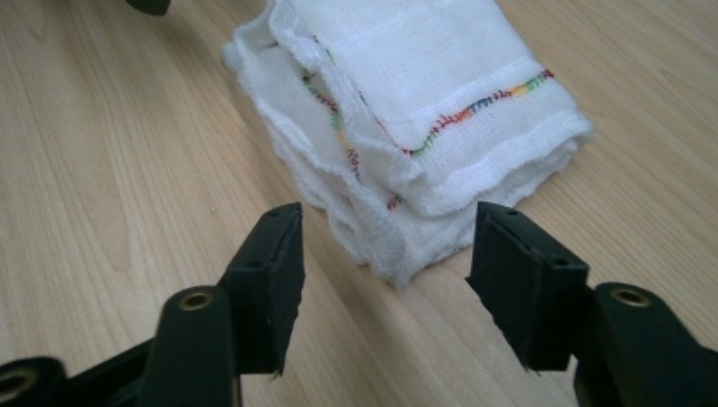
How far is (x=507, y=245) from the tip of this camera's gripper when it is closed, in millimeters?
39

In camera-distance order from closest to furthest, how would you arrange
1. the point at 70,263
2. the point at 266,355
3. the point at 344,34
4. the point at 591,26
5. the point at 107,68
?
the point at 266,355 → the point at 70,263 → the point at 344,34 → the point at 107,68 → the point at 591,26

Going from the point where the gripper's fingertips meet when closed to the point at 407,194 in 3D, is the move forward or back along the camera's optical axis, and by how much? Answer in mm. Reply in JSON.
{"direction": "forward", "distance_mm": 27}

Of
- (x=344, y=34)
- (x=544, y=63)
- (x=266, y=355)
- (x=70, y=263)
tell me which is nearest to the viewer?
(x=266, y=355)

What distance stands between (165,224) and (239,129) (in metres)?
0.05

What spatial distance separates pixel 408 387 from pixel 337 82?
0.11 m

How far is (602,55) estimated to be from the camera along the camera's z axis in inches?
8.61

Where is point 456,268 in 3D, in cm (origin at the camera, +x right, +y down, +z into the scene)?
(4.0, 2.7, 15.0)

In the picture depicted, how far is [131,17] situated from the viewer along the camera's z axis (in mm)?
202

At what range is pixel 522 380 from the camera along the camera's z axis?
0.434 feet

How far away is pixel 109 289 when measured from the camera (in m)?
0.14

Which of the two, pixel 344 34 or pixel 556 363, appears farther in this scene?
pixel 344 34

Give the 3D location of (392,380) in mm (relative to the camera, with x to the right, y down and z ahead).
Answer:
(12, 62, 129)

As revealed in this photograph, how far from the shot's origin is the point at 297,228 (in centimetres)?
9.1

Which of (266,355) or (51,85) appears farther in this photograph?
(51,85)

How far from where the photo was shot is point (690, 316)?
148 mm

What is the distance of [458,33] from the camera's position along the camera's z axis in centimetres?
16.8

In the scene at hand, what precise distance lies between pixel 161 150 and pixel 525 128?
0.16 metres

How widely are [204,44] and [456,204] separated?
157 millimetres

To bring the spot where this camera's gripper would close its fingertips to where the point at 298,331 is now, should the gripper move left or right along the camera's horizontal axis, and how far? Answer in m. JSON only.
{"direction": "left", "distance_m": 0.031}

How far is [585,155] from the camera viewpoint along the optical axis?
182 millimetres

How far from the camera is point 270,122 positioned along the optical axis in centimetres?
16.1

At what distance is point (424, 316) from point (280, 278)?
0.08m

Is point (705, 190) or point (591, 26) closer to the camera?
point (705, 190)

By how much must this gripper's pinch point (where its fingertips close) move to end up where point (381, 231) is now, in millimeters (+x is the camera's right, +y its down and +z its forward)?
(0, 4, 20)

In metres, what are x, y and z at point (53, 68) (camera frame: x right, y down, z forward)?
(-0.151, -0.067, 0.181)

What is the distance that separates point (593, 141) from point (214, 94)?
19.3 centimetres
